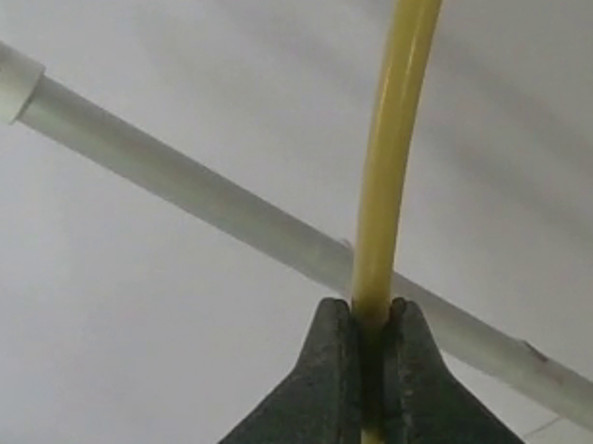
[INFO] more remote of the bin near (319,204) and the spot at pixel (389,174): Not in this picture.
[INFO] the spot at pixel (427,278) camera range (cm): 61.3
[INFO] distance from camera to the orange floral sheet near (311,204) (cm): Not in view.
[INFO] the spot at pixel (487,300) depth estimate (cm): 63.7
[INFO] closest between the spot at pixel (379,207) and the diagonal white rack bar near (333,257): spot at pixel (379,207)
